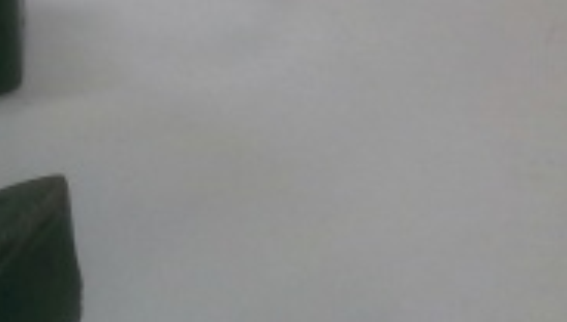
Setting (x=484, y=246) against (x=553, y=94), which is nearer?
(x=484, y=246)

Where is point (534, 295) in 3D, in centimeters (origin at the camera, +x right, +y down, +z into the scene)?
(7.6, 4.1, 20.1)

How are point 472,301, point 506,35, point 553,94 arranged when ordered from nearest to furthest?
point 472,301 < point 553,94 < point 506,35

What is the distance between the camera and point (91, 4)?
274 millimetres

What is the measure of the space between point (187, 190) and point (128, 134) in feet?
0.100

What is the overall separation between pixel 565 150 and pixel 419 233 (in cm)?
9.0

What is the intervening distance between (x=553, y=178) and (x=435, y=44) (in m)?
0.088

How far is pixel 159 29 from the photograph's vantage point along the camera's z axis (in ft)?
0.884

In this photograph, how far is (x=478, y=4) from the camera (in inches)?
13.67

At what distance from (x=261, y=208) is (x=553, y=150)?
0.415 ft

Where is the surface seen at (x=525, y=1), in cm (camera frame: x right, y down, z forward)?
(13.1, -8.6, 36.2)

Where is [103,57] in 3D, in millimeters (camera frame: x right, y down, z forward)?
(-66, -38, 248)

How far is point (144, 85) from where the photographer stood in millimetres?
240

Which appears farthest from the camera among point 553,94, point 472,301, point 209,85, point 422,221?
point 553,94

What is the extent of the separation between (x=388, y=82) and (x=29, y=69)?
137mm

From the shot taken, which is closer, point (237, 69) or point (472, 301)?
point (472, 301)

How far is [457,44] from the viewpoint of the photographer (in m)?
0.309

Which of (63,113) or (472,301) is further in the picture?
(63,113)

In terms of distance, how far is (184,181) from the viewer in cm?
20.8

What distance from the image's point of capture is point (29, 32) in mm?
252

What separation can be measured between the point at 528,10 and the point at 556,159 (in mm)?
127

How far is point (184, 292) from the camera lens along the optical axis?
0.579 feet

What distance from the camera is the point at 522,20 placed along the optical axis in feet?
1.126
